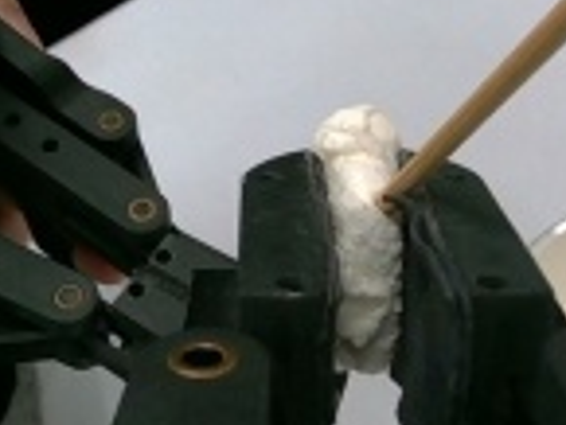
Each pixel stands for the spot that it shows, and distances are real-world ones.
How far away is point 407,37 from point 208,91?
0.307 ft

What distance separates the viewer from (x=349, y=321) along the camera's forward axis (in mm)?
92

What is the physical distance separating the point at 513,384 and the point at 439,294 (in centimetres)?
1.1

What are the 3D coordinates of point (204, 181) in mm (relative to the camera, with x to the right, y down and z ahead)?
(-30, -12, 330)

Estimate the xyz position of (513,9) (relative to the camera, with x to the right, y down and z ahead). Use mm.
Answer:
(88, -77, 320)

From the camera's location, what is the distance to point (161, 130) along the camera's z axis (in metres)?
0.373

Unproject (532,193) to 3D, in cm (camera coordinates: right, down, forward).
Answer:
(7.4, -0.6, 25.1)

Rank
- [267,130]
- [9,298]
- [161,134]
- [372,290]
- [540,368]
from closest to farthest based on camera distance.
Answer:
[540,368] → [372,290] → [9,298] → [267,130] → [161,134]

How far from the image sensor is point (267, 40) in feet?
1.272

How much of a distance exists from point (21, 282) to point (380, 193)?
0.075 metres

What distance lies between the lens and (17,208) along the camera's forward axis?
175 mm

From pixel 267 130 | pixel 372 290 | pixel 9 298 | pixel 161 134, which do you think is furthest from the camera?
pixel 161 134

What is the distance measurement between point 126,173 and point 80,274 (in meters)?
0.021

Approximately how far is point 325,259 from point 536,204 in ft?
0.583

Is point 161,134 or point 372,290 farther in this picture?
point 161,134

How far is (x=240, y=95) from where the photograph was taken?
365mm

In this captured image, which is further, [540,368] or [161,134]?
[161,134]

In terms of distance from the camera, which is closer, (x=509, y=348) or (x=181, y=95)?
(x=509, y=348)

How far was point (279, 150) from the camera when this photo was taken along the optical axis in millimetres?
323

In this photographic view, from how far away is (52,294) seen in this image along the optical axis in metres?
0.147

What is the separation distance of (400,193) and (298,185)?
0.038ft

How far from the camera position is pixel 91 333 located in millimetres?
148

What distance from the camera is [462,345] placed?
0.076 meters
